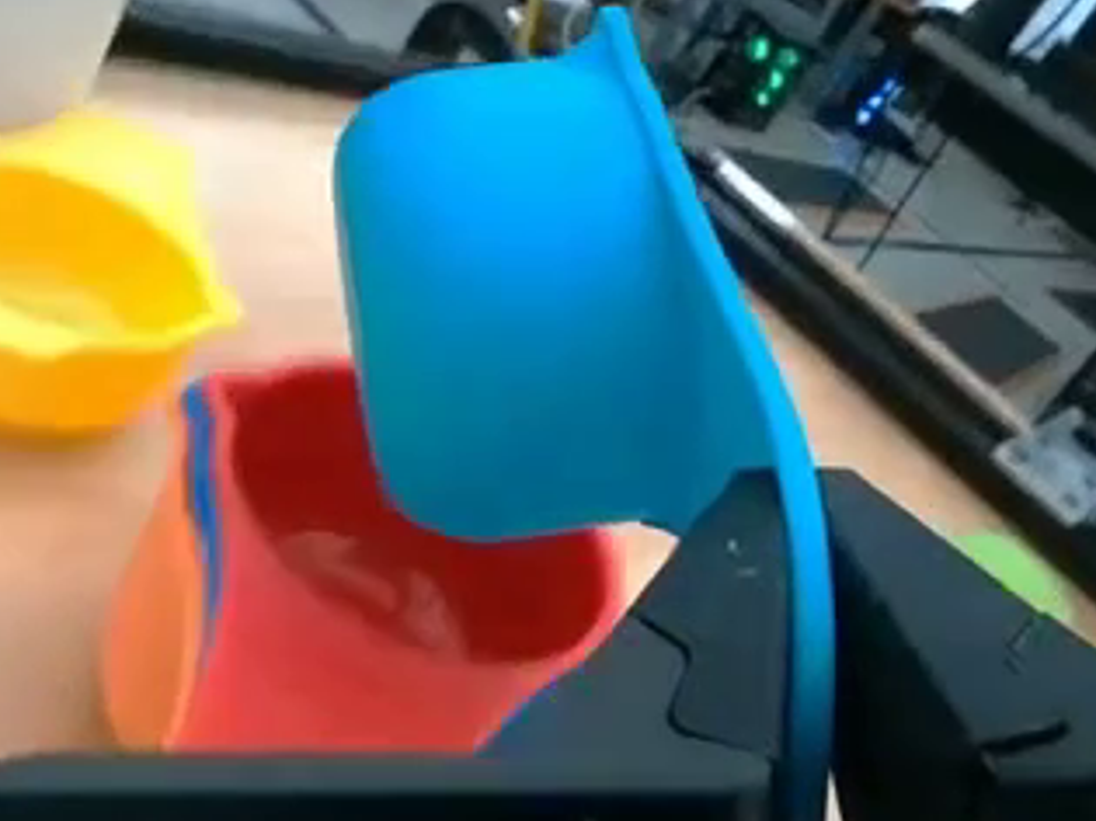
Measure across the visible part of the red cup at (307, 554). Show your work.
Actual span ≈ 8.9 cm
Opposite edges: (133, 554), (621, 554)
Apparent span = 621 − 133 = 488 px
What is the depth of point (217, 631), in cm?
16.5
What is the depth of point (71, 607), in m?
0.22
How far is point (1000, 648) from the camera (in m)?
0.07
